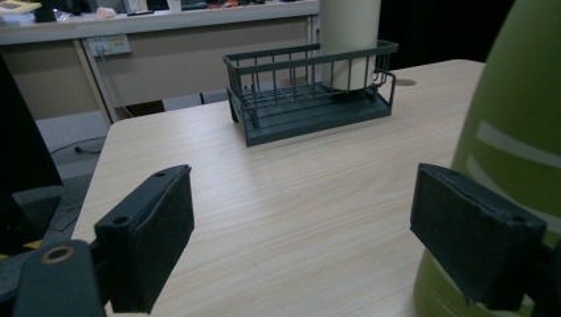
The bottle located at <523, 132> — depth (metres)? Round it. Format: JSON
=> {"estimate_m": 0.09}
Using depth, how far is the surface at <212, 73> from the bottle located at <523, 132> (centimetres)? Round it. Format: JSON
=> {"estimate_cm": 166}
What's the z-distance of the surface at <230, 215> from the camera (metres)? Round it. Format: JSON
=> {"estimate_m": 0.27}
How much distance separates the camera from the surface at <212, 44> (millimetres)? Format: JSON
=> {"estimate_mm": 1539}
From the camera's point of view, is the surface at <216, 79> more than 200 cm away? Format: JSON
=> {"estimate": false}
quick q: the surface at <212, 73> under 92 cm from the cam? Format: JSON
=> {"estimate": false}
